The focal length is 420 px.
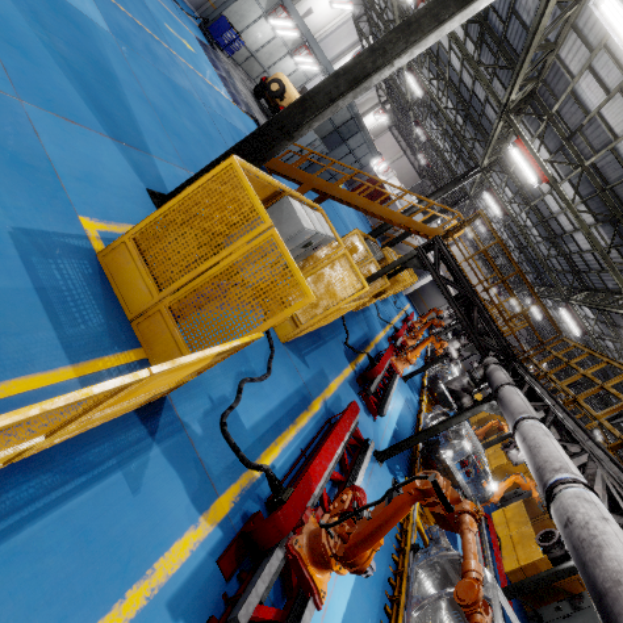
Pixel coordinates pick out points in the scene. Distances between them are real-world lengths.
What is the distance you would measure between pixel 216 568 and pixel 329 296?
5249 mm

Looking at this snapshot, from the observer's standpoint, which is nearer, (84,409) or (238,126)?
(84,409)

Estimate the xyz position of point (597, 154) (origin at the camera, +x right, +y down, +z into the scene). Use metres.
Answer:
(8.14, -4.49, 11.20)

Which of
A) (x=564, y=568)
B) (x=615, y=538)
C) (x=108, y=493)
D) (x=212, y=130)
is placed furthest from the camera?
(x=212, y=130)

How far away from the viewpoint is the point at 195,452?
533cm

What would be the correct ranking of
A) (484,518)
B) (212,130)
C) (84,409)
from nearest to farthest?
(84,409)
(212,130)
(484,518)

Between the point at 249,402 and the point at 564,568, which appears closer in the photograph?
the point at 249,402

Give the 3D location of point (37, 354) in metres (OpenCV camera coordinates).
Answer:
(-2.58, 0.38, 4.16)

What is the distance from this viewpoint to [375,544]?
489cm

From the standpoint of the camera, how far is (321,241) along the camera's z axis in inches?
311

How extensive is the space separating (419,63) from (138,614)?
26.6 metres

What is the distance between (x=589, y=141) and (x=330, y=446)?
442 inches

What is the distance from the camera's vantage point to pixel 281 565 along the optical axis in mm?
5186

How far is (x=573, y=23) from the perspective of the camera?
8.81 metres

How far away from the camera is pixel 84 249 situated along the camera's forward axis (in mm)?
5399

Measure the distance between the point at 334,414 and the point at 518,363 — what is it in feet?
17.1

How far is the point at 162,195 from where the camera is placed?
7.83 metres

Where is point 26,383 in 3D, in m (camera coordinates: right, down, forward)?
(-2.52, 0.61, 3.94)

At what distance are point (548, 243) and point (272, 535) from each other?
69.3 feet

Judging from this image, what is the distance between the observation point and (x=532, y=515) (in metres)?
19.4

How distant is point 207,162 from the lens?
11002mm

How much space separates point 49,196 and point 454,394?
9.48 m

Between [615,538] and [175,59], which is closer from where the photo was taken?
[615,538]
